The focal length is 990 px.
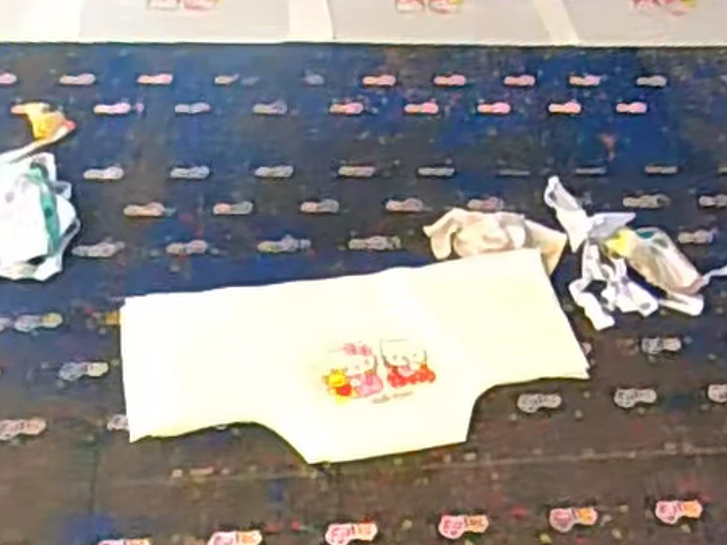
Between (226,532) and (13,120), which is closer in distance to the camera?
(226,532)

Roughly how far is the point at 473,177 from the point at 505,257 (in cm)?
12.9

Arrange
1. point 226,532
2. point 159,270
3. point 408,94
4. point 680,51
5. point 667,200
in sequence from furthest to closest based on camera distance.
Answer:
point 680,51 → point 408,94 → point 667,200 → point 159,270 → point 226,532

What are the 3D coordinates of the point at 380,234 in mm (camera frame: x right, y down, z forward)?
(15, -34, 880)

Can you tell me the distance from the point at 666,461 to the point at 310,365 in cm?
26.9

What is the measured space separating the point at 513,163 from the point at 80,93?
43.8cm

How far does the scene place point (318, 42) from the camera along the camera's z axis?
1.115 m

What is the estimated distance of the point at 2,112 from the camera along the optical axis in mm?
974

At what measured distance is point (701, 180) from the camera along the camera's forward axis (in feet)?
3.148

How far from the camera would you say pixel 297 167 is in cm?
94.1

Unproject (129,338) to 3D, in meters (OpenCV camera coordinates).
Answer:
(-0.177, 0.050, 0.758)

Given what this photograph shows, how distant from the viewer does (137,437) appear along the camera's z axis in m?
0.702

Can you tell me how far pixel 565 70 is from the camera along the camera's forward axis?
1.098m

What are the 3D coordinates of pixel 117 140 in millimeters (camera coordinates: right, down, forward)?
(-233, -126, 955)

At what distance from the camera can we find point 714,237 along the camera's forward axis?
0.898 metres

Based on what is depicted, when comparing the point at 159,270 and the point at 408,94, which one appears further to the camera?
the point at 408,94

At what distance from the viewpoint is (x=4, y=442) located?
2.282 feet

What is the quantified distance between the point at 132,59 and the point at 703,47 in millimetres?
657

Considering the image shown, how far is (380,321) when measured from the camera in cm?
77.1

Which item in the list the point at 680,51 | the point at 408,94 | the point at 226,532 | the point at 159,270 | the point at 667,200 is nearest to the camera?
the point at 226,532

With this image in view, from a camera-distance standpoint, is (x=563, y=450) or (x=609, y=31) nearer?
(x=563, y=450)

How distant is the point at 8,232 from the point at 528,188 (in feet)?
1.508

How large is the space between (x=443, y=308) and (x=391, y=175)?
201mm
